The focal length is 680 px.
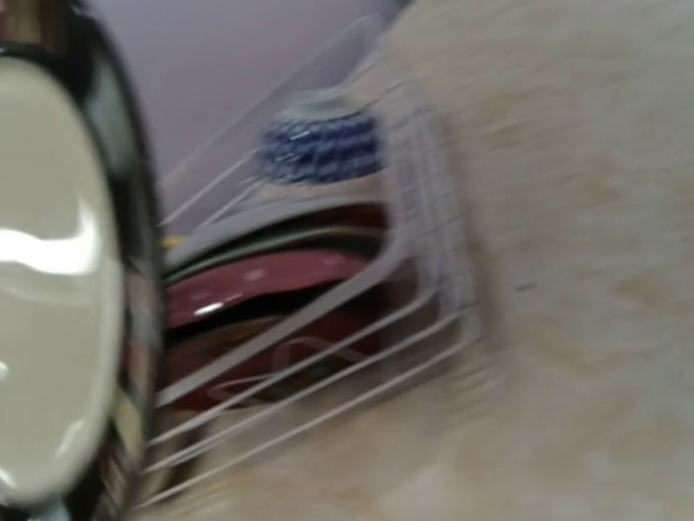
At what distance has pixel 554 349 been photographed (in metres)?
0.370

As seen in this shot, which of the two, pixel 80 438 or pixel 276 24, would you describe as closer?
pixel 80 438

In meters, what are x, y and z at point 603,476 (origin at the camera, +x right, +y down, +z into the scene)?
(0.123, 0.104, 0.304)

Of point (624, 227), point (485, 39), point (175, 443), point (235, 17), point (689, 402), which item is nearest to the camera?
point (689, 402)

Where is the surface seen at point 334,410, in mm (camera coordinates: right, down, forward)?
(-9, 105, 468)

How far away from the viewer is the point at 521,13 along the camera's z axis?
2.029ft

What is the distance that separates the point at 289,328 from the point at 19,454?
0.529 feet

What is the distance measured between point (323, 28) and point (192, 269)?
56.5cm

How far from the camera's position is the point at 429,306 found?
0.463 m

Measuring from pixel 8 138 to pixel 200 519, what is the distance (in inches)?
14.15

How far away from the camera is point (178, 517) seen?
1.702ft

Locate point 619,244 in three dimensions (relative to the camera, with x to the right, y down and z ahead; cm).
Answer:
(16.0, -0.9, 38.1)

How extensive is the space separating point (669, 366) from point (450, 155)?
0.291 meters

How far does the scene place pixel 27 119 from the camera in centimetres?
22.5

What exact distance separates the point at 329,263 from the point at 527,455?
0.146 meters

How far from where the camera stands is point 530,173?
1.554ft

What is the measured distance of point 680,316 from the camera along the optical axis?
12.82 inches

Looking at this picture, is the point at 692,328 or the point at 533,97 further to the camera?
the point at 533,97

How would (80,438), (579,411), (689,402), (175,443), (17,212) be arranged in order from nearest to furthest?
1. (80,438)
2. (17,212)
3. (689,402)
4. (579,411)
5. (175,443)

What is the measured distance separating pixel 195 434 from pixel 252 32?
47.8cm

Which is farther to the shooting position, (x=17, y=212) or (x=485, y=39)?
(x=485, y=39)

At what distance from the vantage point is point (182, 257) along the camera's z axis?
1.159ft

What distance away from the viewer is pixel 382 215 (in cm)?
40.3
